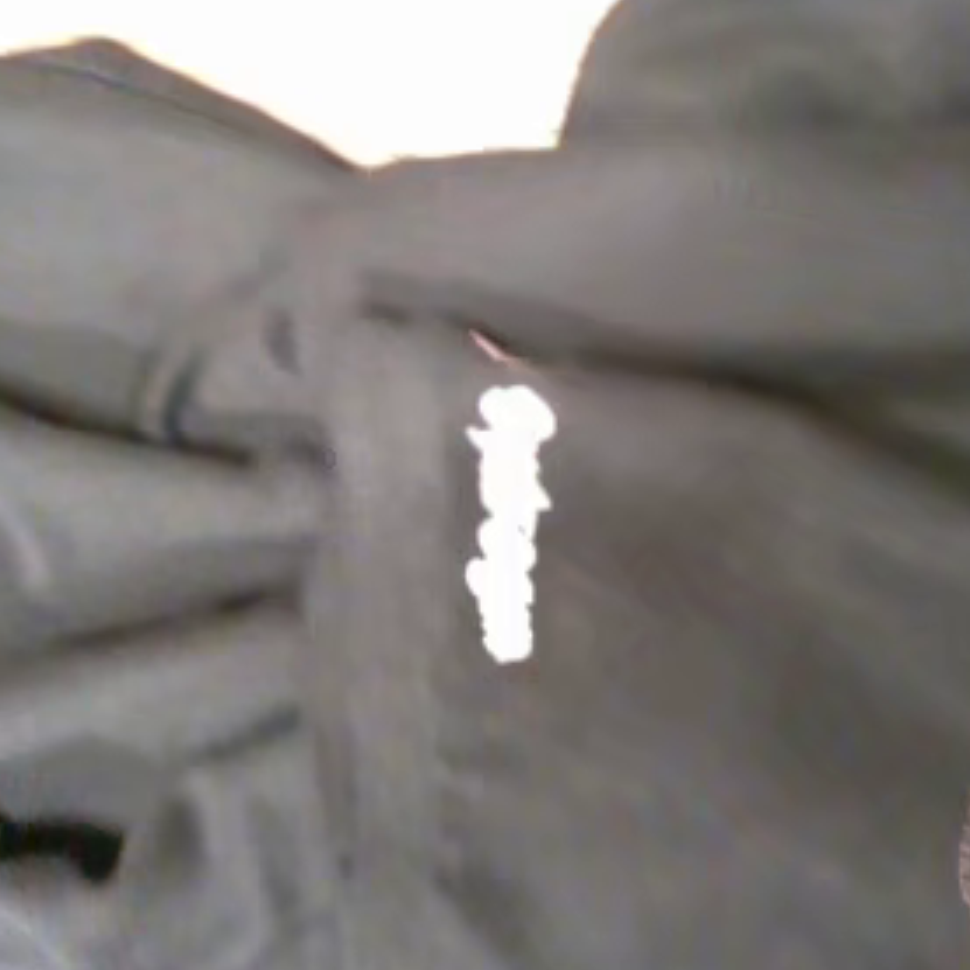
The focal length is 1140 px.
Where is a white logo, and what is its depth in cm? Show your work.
Pixel: (520, 418)
Edges: (490, 655), (515, 386)
Size in the image = √((515 - 490)² + (655 - 386)²) = 270 px
Real size ≈ 5.7 cm
Depth = focal length × real size / size in the image = 1140 × 5.7 / 270 = 24.1 cm
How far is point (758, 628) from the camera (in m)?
0.22
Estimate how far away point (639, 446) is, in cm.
22.5
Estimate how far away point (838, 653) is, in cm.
21.8
